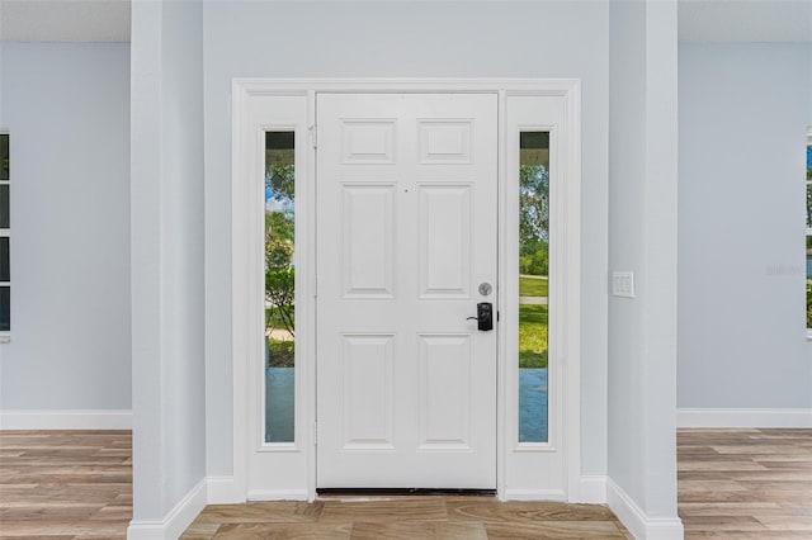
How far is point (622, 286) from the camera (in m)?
2.71
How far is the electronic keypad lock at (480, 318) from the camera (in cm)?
294.3
